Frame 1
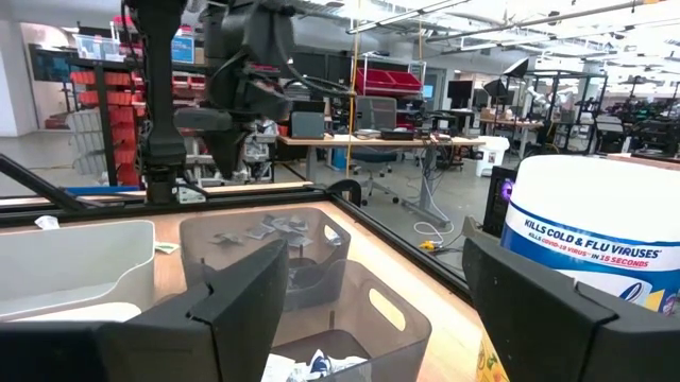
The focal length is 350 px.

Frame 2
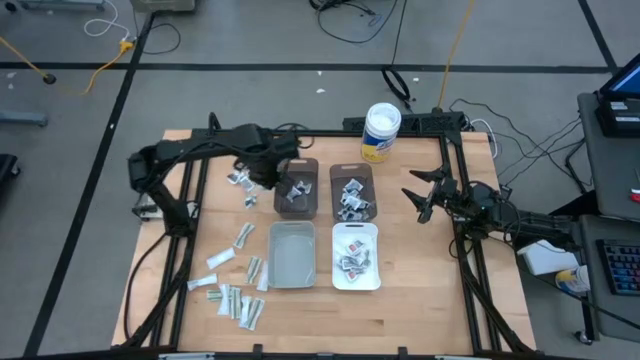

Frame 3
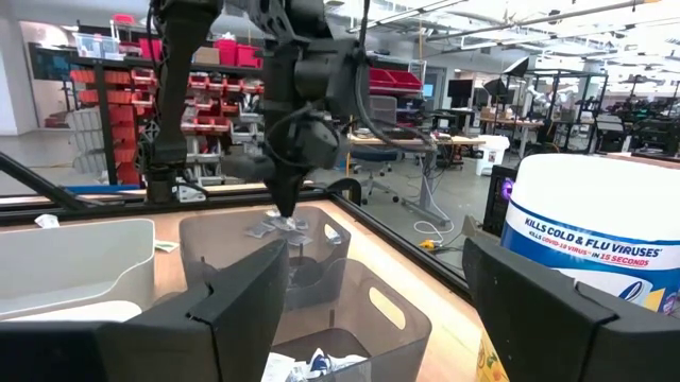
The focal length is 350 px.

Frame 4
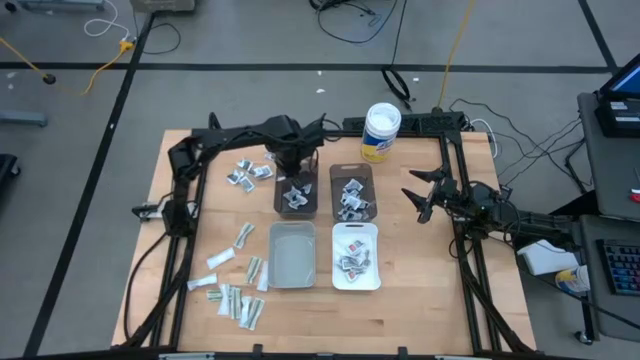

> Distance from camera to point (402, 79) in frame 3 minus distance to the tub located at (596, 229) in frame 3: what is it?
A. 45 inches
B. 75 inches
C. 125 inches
C
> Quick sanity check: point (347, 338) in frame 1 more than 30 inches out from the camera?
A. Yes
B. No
B
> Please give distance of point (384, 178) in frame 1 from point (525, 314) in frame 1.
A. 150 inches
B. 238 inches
A
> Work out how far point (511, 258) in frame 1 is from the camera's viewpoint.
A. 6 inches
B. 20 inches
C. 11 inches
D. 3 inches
D
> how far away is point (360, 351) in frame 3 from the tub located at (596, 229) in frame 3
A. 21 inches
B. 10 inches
B
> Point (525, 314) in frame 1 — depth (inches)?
3 inches
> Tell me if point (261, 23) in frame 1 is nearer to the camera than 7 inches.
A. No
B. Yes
A
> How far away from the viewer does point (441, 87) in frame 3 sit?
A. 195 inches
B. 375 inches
A
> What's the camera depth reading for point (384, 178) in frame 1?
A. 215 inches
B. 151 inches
B
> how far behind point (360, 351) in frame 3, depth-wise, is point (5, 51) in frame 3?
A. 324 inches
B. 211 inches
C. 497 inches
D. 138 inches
D
